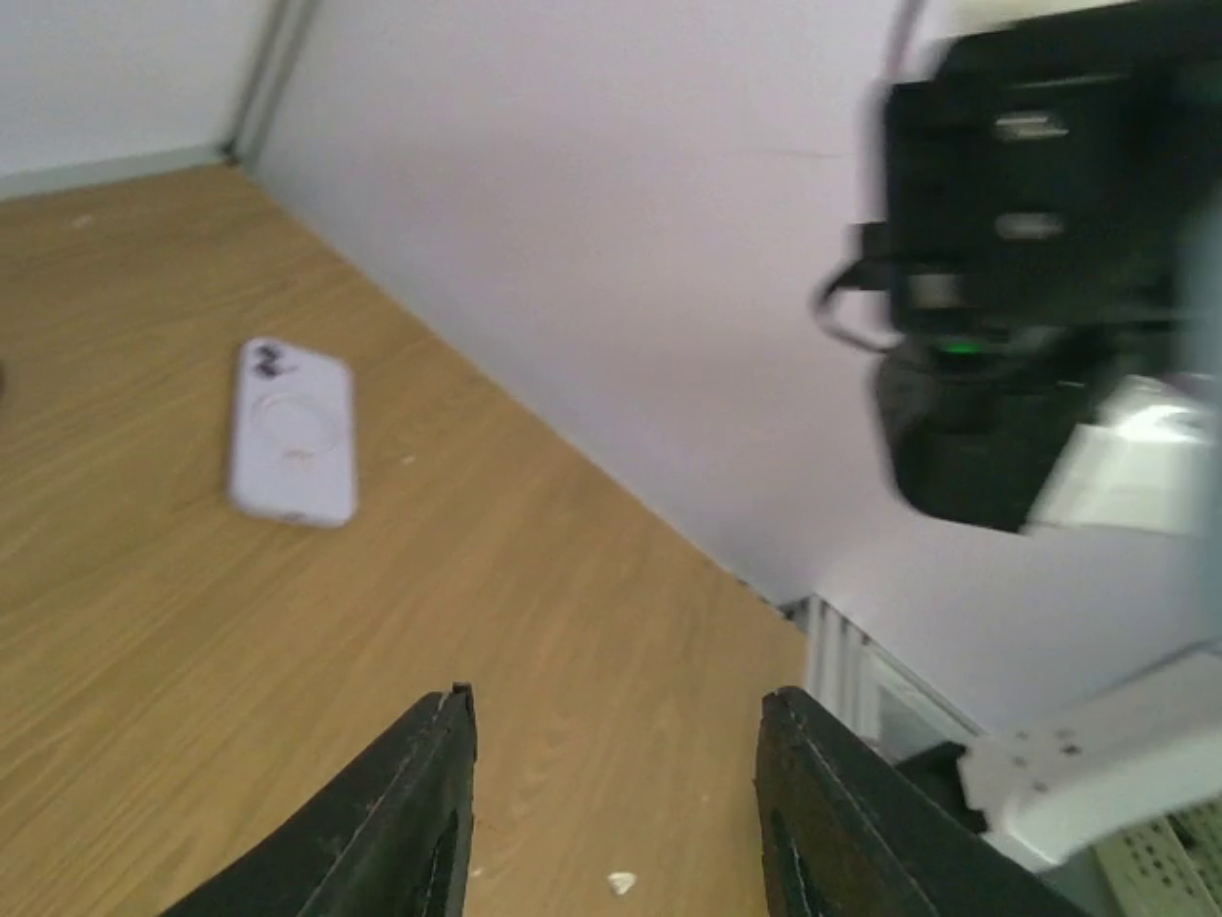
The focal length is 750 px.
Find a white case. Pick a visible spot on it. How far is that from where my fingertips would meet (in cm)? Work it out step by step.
Where the fingertips would meet: at (614, 735), depth ≈ 9.5 cm
White case: at (294, 463), depth ≈ 48.3 cm
Forward = object depth - fingertip depth = 48.3 - 9.5 = 38.8 cm
Right of the fingertips ≈ -20.3 cm
Down from the fingertips ≈ -3.6 cm
Total distance = sqrt(forward^2 + right^2 + down^2) = sqrt(38.8^2 + (-20.3)^2 + (-3.6)^2) = 43.9 cm
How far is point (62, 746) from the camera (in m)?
0.323
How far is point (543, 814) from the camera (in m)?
0.440
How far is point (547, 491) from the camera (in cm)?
63.9
